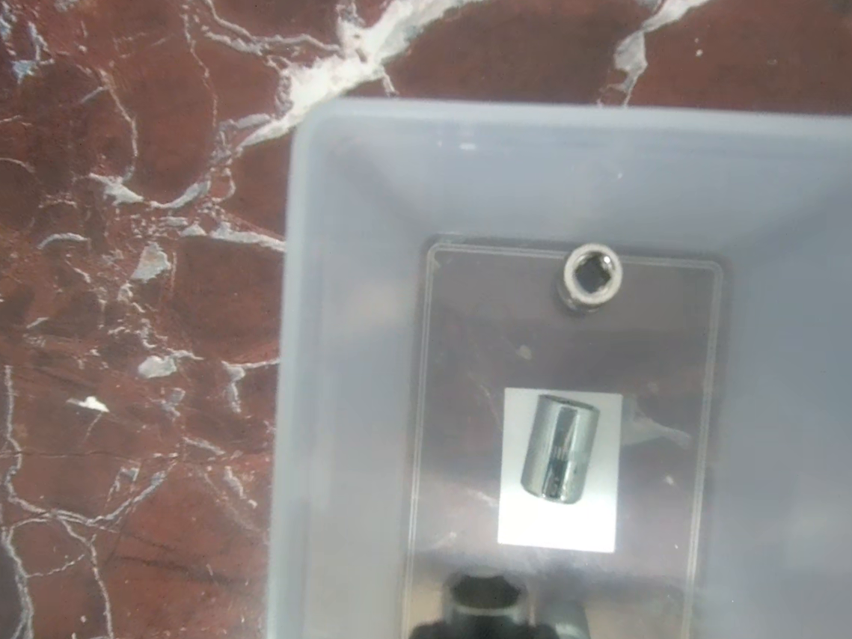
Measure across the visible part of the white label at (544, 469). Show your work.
True size: about 3.6 cm
Opposite edges: (501, 467), (618, 473)
Size in the image = sqrt((618 - 501)^2 + (473 - 467)^2) = 117 px
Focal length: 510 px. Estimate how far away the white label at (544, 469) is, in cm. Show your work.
Distance = focal length * true size / size in the image = 510 * 3.6 / 117 = 15.7 cm
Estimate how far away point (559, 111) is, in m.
0.08
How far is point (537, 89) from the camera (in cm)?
15.3
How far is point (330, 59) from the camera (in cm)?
15.9
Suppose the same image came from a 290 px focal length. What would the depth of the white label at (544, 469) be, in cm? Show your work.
Distance = focal length * true size / size in the image = 290 * 3.6 / 117 = 8.9 cm
